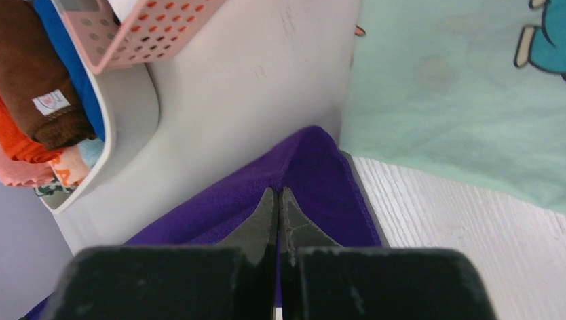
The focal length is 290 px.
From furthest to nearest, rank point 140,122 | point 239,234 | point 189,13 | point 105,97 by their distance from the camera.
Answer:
point 140,122 > point 105,97 > point 189,13 > point 239,234

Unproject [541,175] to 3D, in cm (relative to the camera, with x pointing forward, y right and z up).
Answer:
(16.4, 14.5, -0.9)

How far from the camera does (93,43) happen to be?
265 millimetres

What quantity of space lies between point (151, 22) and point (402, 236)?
10.38 inches

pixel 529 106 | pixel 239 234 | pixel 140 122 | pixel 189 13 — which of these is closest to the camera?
pixel 239 234

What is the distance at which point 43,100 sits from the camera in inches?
11.18

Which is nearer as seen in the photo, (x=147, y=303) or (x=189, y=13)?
(x=147, y=303)

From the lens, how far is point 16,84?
28.5 centimetres

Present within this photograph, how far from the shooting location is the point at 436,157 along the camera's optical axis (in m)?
0.190

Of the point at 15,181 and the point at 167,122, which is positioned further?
the point at 15,181

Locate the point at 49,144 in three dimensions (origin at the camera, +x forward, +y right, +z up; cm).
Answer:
(29.4, -23.7, 1.5)

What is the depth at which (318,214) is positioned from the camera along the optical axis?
23.0 cm

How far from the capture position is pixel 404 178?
21.9cm

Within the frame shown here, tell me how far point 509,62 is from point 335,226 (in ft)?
0.503

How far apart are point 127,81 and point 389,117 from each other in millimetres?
263

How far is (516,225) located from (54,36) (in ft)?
1.423

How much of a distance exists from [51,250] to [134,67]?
2.428 ft

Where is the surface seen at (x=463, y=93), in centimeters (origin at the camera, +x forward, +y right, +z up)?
(17.4, 10.7, 3.9)

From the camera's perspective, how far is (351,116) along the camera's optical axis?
0.213 m

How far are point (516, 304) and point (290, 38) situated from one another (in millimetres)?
255

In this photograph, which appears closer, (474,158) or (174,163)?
(474,158)

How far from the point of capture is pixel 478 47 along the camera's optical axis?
163 mm

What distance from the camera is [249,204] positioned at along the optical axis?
23.7 centimetres
